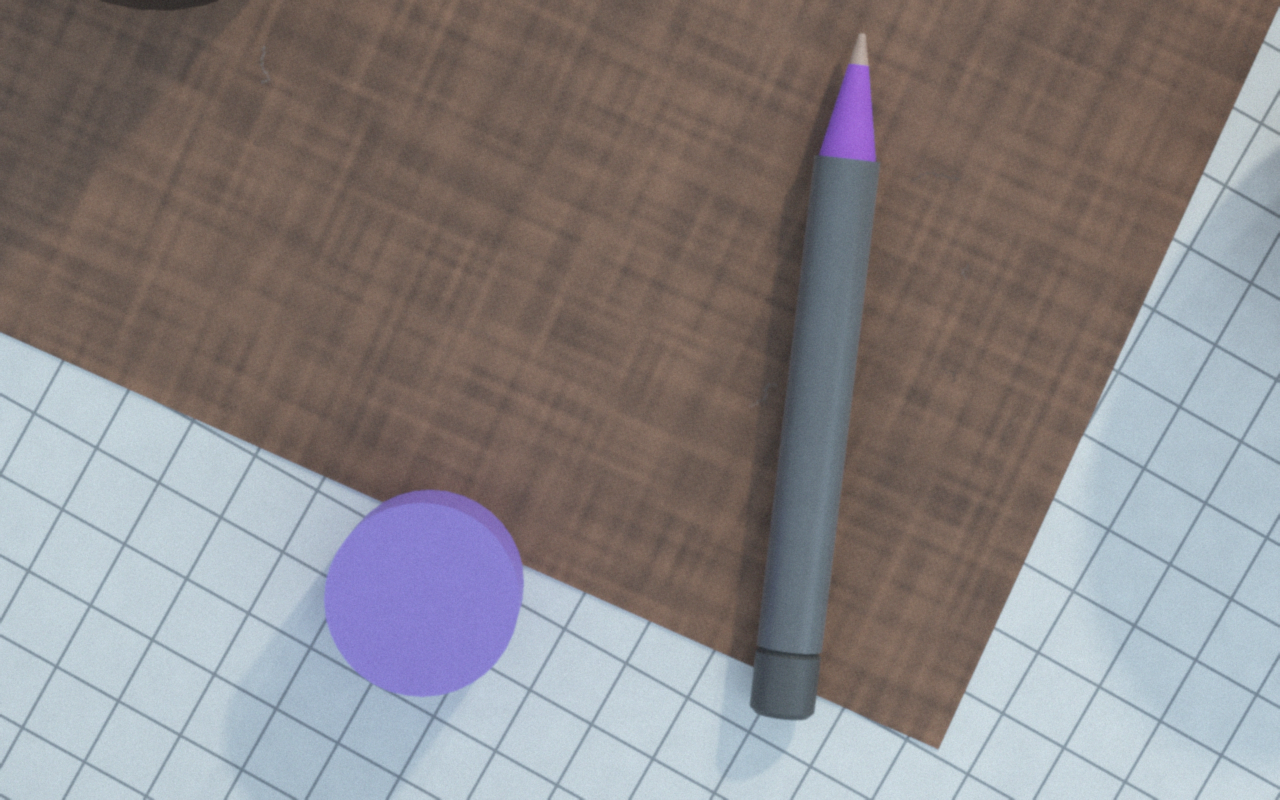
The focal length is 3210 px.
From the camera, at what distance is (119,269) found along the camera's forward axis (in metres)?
0.525

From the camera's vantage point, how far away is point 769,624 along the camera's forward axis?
52.0 cm

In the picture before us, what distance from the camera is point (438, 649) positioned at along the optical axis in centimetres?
50.7

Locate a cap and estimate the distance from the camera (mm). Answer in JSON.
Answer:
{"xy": [424, 593], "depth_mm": 507}

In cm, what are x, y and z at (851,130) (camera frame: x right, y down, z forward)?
(3.4, -4.3, 51.4)

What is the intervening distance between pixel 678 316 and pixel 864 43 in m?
0.054

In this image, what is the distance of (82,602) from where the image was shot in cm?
52.9

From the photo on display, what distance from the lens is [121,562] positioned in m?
0.529

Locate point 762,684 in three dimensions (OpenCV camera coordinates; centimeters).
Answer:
(2.0, 4.6, 52.1)

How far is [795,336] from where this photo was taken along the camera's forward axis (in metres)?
0.519

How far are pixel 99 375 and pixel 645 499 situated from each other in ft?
0.301

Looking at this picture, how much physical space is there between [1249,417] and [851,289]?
0.070 metres

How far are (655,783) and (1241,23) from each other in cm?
15.7

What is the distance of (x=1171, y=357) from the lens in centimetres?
52.7

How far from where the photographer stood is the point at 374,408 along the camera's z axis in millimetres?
527
